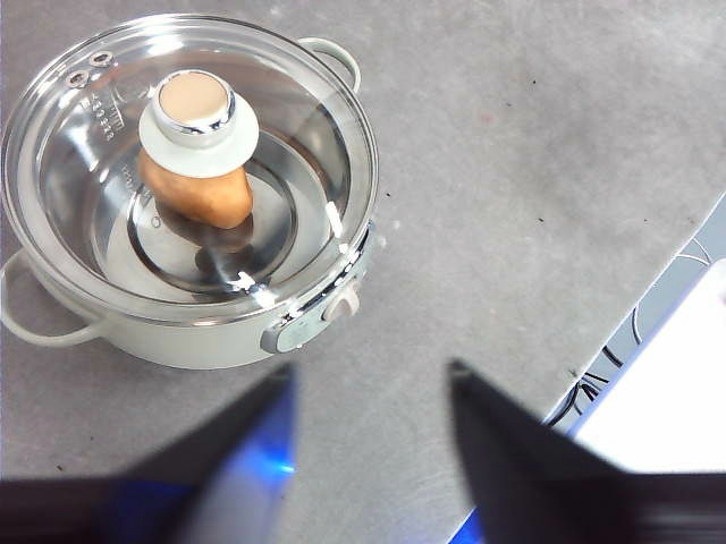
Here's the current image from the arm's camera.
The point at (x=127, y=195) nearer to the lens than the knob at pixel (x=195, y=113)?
No.

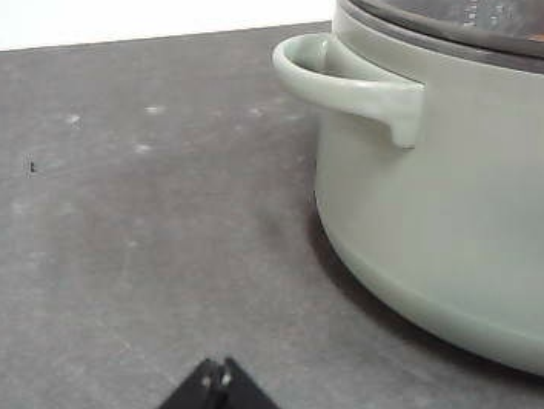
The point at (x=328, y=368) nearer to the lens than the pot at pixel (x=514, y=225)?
No.

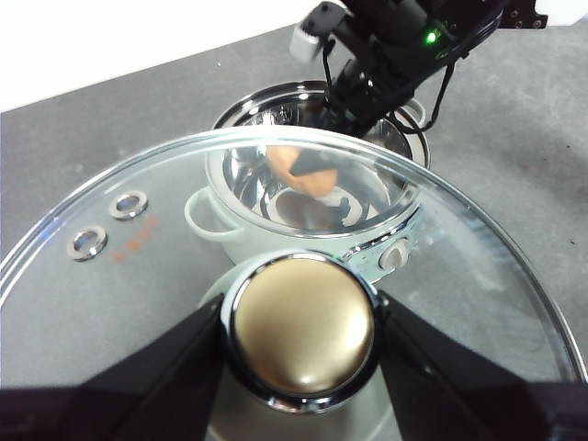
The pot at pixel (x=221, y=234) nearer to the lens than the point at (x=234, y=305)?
No.

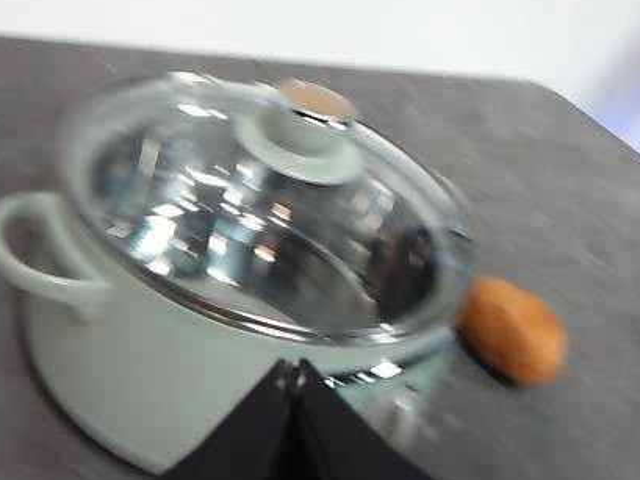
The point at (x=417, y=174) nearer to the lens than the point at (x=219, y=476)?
No.

